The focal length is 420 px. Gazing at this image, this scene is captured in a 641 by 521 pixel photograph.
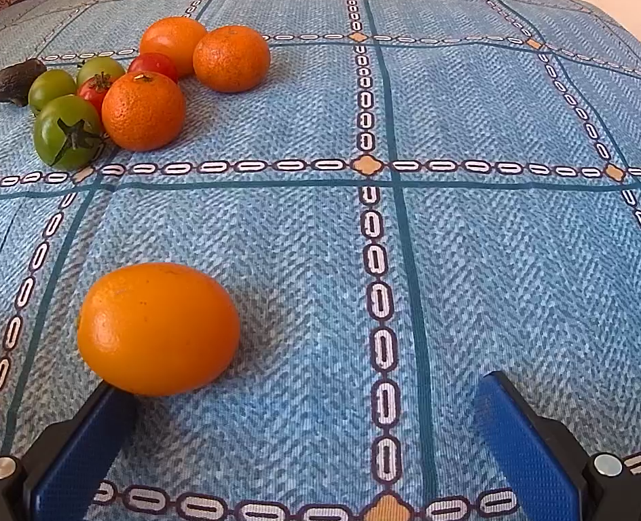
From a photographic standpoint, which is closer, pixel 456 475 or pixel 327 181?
pixel 456 475

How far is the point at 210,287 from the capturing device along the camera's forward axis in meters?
0.10

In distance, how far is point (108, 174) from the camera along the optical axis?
0.533ft

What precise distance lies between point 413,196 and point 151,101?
0.375ft

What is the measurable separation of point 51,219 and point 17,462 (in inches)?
4.57

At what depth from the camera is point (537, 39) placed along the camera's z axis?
0.799 feet

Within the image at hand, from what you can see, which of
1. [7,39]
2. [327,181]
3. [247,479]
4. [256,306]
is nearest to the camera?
[247,479]

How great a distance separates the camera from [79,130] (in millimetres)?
154

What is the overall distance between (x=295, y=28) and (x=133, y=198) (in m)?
0.17

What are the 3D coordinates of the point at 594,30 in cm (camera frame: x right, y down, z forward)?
(25.4, -20.9, 27.8)

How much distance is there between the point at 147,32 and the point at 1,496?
9.08 inches

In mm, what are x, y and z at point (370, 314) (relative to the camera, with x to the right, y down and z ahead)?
(15, 16, 125)

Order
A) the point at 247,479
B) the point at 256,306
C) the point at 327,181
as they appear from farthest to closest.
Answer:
the point at 327,181 → the point at 256,306 → the point at 247,479

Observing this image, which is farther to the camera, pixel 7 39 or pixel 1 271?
pixel 7 39

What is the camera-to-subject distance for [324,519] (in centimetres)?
9.0

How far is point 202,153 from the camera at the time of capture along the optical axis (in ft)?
0.56

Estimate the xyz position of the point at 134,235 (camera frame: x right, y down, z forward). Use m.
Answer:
(-0.068, -0.009, 0.143)

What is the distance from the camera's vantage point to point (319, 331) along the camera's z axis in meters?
0.12

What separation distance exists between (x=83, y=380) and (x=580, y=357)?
0.515 ft

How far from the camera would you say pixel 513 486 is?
0.08 m

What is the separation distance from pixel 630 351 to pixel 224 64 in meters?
0.21

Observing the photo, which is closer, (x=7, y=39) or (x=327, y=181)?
(x=327, y=181)

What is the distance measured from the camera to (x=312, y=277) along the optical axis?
0.13 metres
